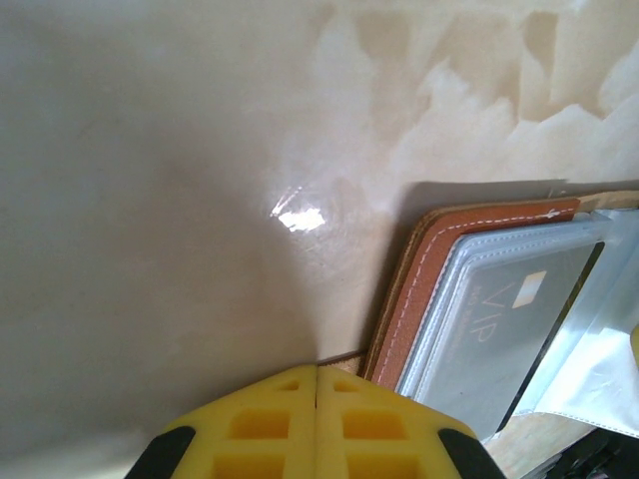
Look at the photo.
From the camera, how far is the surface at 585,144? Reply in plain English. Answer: The distance between the lens and the surface at 585,144 is 10.1 cm.
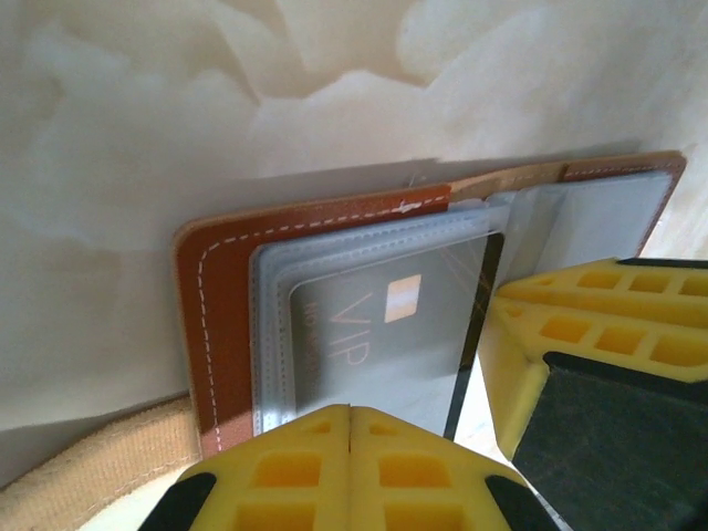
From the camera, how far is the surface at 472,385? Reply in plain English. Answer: The distance between the lens and the surface at 472,385 is 15.2 cm.
